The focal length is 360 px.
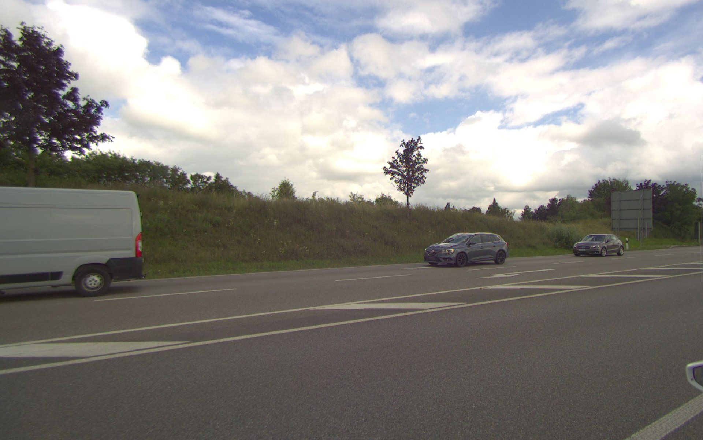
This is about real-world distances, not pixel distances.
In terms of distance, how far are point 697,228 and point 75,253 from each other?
9556 centimetres

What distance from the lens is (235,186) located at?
25589 millimetres

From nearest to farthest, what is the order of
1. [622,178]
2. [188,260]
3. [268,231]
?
[188,260] → [268,231] → [622,178]

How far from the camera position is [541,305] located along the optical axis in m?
6.88

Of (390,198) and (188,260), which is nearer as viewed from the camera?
(188,260)

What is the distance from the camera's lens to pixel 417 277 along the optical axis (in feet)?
35.7

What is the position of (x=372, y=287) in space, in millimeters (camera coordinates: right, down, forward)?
(455, 1544, 8987)

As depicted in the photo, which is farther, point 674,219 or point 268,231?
point 674,219

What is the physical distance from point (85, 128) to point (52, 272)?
12.0 metres

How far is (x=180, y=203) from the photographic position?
61.2ft

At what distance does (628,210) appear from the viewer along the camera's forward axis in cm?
3992

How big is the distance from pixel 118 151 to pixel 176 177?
385 cm

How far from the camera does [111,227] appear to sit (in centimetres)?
861

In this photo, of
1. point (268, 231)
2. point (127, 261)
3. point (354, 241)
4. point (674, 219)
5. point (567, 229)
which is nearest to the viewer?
point (127, 261)

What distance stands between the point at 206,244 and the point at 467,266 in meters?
11.8

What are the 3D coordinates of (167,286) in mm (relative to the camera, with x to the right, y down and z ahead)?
(-4889, 1598, 9423)

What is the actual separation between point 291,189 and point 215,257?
485 inches

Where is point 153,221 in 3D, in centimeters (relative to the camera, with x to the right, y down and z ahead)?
(-505, -3, 909)

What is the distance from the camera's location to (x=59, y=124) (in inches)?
622

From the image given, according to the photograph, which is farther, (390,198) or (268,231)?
(390,198)

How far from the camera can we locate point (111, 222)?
8596 millimetres

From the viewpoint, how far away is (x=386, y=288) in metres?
8.77

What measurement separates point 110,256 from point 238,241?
9206 mm
